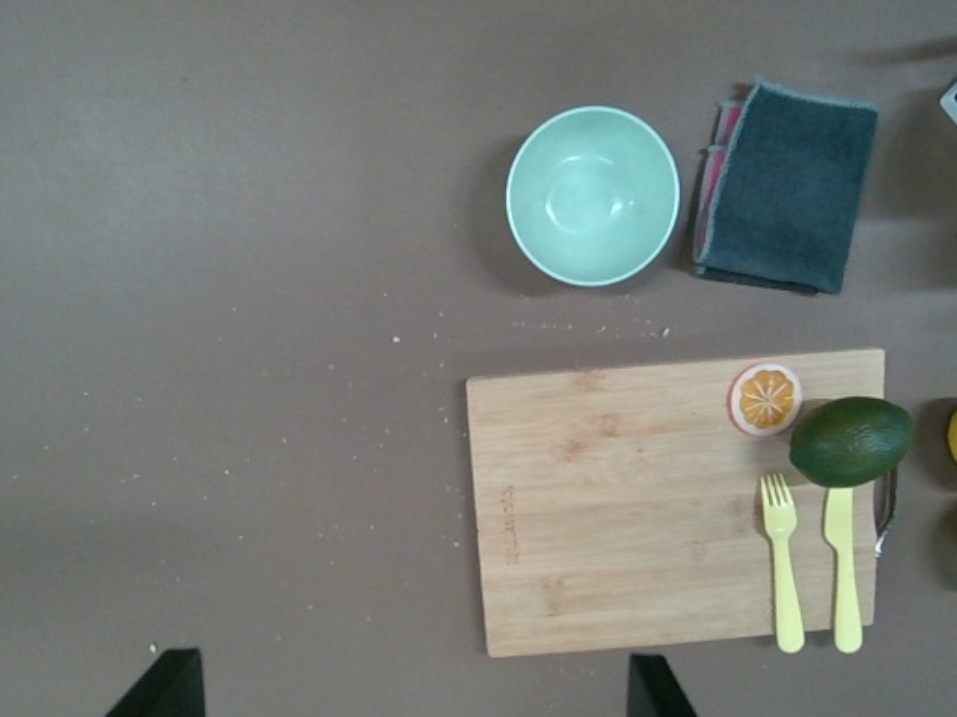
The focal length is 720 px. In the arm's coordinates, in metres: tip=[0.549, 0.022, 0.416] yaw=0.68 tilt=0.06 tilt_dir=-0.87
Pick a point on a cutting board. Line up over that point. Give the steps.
Cutting board: pixel (617, 475)
Where the gripper would land: (450, 394)
Offset right in the image ≈ 0.132 m
Offset up in the image ≈ -0.064 m
Image right, in the arm's axes = (cos(yaw), sin(yaw)) = (cos(0.68), sin(0.68)) = (0.778, 0.629)
Image up, in the arm's axes = (-sin(yaw), cos(yaw)) = (-0.629, 0.778)
Move = offset right * image right + offset up * image up = 0.132 * (0.778, 0.629) + (-0.064) * (-0.629, 0.778) = (0.143, 0.033) m
Goal = tip + move = (0.549, 0.022) + (0.143, 0.033) = (0.692, 0.055) m
Length of the move = sqrt(0.143^2 + 0.033^2) = 0.147 m
Lined up to begin with (within 0.02 m)? 0.147 >= 0.02, so no
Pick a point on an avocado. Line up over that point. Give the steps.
Avocado: pixel (851, 438)
Where the gripper would land: (450, 394)
Offset right in the image ≈ 0.287 m
Offset up in the image ≈ -0.024 m
Image right, in the arm's axes = (cos(yaw), sin(yaw)) = (cos(0.68), sin(0.68)) = (0.778, 0.629)
Image up, in the arm's axes = (-sin(yaw), cos(yaw)) = (-0.629, 0.778)
Move = offset right * image right + offset up * image up = 0.287 * (0.778, 0.629) + (-0.024) * (-0.629, 0.778) = (0.238, 0.162) m
Goal = tip + move = (0.549, 0.022) + (0.238, 0.162) = (0.787, 0.184) m
Length of the move = sqrt(0.238^2 + 0.162^2) = 0.288 m
Lined up to begin with (within 0.02 m)? 0.288 >= 0.02, so no
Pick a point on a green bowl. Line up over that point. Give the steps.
Green bowl: pixel (591, 183)
Where the gripper would land: (450, 394)
Offset right in the image ≈ 0.106 m
Offset up in the image ≈ 0.160 m
Image right, in the arm's axes = (cos(yaw), sin(yaw)) = (cos(0.68), sin(0.68)) = (0.778, 0.629)
Image up, in the arm's axes = (-sin(yaw), cos(yaw)) = (-0.629, 0.778)
Move = offset right * image right + offset up * image up = 0.106 * (0.778, 0.629) + 0.160 * (-0.629, 0.778) = (-0.018, 0.191) m
Goal = tip + move = (0.549, 0.022) + (-0.018, 0.191) = (0.531, 0.213) m
Length of the move = sqrt((-0.018)^2 + 0.191^2) = 0.192 m
Lined up to begin with (within 0.02 m)? 0.192 >= 0.02, so no
